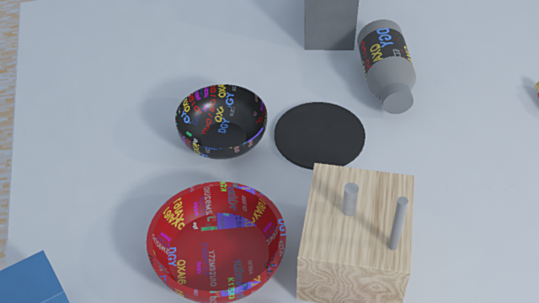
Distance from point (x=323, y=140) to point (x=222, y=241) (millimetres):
150
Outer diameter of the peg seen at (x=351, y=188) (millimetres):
11
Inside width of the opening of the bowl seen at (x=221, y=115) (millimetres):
84
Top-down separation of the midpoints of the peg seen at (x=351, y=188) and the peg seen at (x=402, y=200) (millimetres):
45
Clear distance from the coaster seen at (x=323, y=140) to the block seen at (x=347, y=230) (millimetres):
44
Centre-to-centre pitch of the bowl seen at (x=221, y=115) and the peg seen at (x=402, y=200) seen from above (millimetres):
216
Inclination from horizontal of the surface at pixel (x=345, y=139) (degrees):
0
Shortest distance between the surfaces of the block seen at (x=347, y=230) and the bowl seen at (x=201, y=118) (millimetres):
75
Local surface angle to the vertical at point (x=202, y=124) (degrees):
59
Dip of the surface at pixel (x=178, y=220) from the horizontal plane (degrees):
61
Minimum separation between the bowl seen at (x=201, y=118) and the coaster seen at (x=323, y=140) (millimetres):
15
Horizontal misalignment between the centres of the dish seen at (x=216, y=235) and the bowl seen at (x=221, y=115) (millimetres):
135
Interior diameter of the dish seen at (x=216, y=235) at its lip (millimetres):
103
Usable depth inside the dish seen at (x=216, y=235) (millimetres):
26
